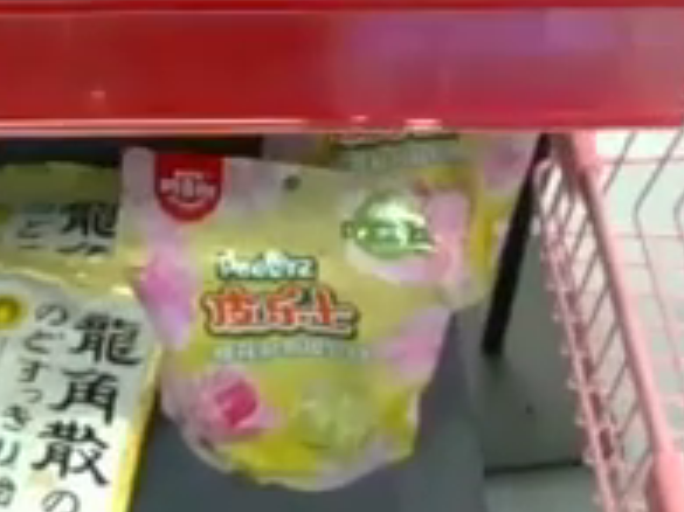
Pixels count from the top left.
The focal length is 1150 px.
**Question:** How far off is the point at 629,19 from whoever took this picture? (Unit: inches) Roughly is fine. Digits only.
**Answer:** 12

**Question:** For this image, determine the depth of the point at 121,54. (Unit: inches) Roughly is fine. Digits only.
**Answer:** 12

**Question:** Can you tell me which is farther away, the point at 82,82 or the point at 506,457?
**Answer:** point at 506,457

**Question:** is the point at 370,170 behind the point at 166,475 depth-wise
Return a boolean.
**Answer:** False

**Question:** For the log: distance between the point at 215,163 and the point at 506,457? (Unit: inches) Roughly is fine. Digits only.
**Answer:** 28

